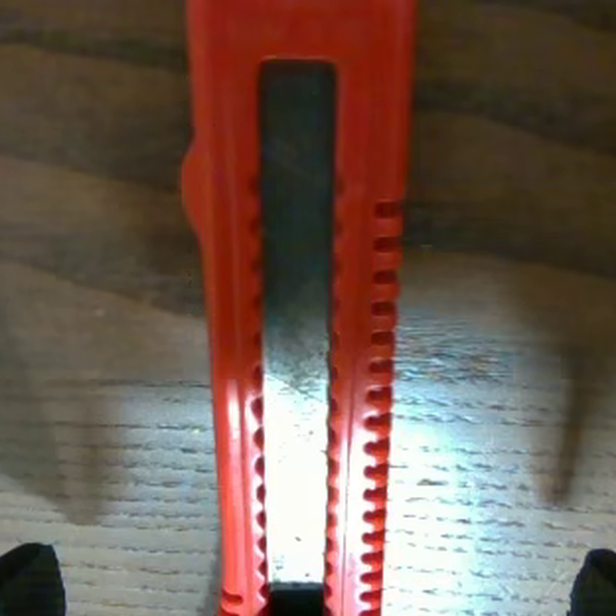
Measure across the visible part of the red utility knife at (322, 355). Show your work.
Actual span ~ 2.3 cm
Edge pixels: (211, 353), (391, 357)
Apparent span = sqrt((391 - 211)**2 + (357 - 353)**2) = 180 px
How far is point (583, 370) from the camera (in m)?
0.096
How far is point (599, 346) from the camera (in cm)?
9.4
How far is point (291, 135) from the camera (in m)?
0.077
